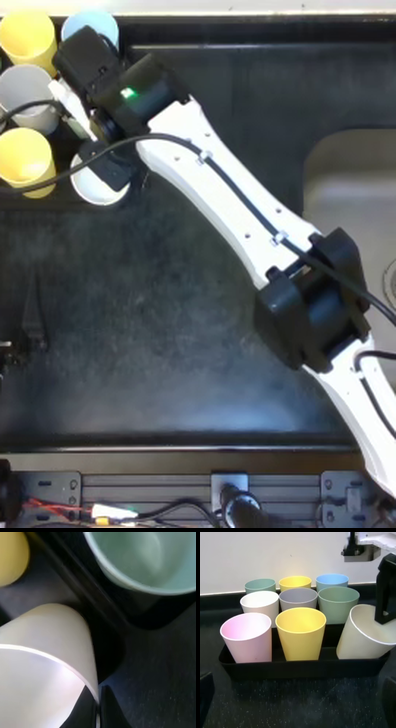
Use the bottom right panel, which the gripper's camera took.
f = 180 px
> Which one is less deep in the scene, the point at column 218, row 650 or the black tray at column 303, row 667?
The black tray at column 303, row 667, by the look of it.
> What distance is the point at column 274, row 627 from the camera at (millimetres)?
Somewhere near 354 millimetres.
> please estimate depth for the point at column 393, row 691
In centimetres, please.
Roughly 8.9 centimetres from the viewpoint.
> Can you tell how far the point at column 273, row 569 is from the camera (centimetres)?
I'd estimate 45.2 centimetres.
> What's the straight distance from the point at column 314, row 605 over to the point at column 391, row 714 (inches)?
It's about 10.1 inches.
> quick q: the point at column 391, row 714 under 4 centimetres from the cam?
No
